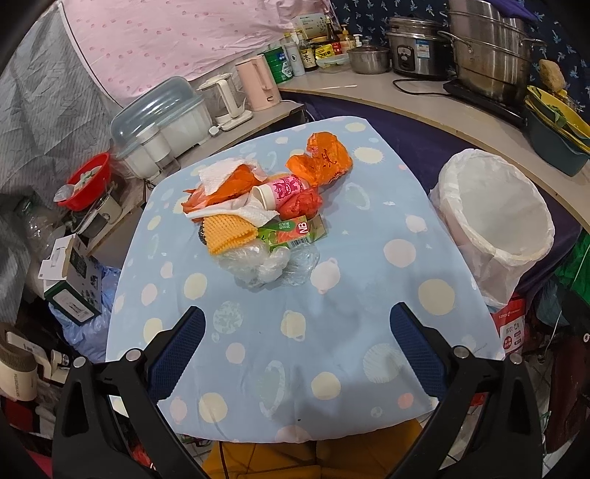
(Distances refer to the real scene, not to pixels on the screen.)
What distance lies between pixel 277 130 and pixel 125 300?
0.757m

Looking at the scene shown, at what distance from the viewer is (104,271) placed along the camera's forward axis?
71.3 centimetres

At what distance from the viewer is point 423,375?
6.8cm

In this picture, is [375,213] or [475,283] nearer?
[475,283]

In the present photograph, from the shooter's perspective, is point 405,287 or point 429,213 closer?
point 405,287

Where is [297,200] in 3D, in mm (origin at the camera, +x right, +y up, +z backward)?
(3, 59, -343)

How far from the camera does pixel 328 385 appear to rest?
219 millimetres

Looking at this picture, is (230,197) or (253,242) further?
(230,197)

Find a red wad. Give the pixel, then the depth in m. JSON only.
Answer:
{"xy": [301, 205], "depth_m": 0.342}

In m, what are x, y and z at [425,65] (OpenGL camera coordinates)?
(0.475, 0.635, -0.542)

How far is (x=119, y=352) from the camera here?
0.300 m

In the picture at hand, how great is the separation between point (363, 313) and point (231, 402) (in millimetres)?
205

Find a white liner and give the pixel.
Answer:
[494,217]

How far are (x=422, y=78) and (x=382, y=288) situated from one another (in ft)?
2.712

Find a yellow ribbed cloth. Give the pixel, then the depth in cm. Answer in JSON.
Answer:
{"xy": [227, 234], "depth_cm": 27.8}

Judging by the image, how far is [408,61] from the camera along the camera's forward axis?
55.8 centimetres

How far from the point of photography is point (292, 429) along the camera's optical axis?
193mm

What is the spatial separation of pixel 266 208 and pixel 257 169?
74 mm

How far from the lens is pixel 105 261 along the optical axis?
694mm

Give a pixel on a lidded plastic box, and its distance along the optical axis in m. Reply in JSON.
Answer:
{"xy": [159, 122], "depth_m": 0.631}

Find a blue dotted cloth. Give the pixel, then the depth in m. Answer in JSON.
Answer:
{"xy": [369, 295], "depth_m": 0.274}

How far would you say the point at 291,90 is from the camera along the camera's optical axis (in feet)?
2.630

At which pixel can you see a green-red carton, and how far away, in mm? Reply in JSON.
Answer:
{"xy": [291, 230], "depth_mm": 330}
